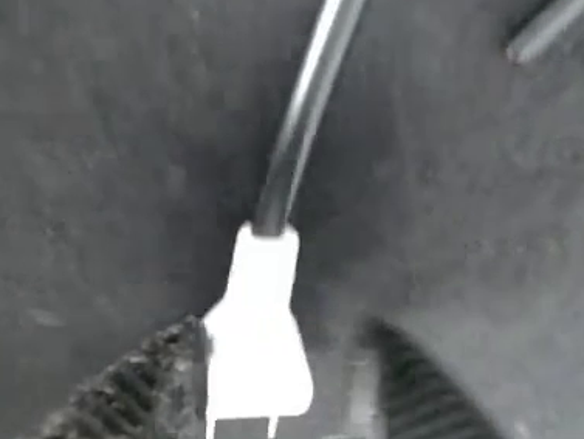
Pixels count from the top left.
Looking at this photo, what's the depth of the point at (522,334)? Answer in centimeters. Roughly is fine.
approx. 15cm
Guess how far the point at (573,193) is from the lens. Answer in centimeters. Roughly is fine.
approx. 12cm
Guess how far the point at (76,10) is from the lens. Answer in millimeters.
approx. 87mm
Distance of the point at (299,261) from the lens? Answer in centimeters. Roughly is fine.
approx. 12cm
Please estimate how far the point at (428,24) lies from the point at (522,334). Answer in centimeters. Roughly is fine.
approx. 8cm
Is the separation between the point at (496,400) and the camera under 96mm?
no
